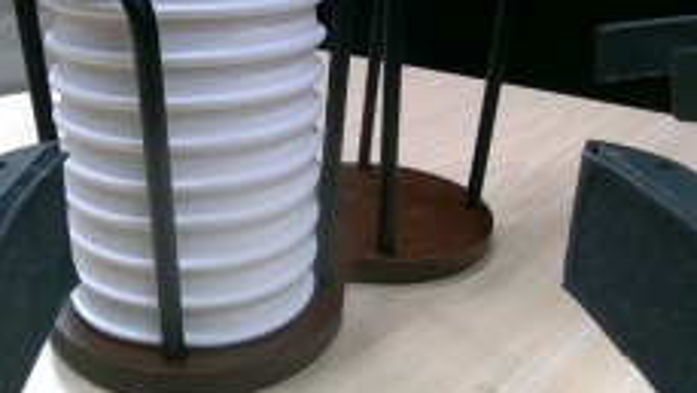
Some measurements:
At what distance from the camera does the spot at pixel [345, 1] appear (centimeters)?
About 20.9 cm.
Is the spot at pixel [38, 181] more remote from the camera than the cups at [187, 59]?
No.
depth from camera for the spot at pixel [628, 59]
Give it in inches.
I'd estimate 11.6 in.
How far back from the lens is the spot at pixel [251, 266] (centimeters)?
The camera is 19.9 cm from the spot at pixel [251, 266].
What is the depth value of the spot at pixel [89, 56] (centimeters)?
The camera is 16.7 cm from the spot at pixel [89, 56].
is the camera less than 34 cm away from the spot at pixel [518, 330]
Yes.
